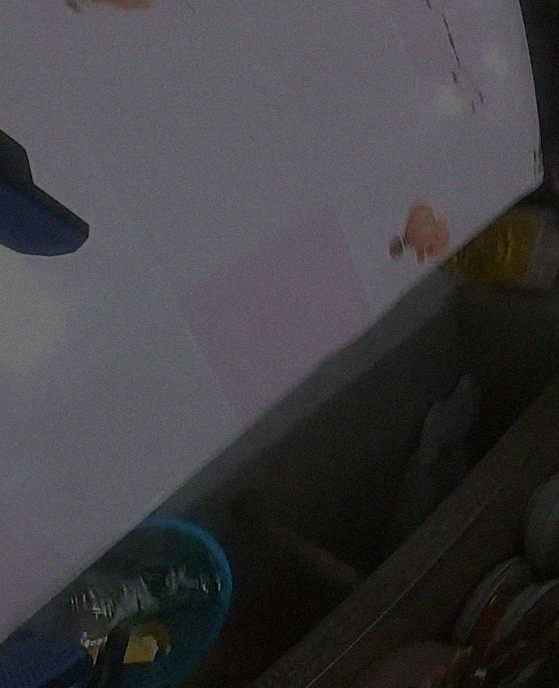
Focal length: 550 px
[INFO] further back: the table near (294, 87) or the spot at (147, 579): The spot at (147, 579)
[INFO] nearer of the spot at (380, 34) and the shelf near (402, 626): The spot at (380, 34)
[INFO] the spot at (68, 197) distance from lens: 19.5 centimeters
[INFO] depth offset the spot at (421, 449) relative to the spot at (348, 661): 56.8 centimeters
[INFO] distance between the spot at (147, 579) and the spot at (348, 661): 24.8 centimeters
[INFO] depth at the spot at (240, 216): 24.4 centimeters
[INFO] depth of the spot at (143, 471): 23.3 centimeters
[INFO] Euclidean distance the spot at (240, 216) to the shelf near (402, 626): 56.1 centimeters
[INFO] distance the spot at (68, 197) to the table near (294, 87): 12.4 centimeters
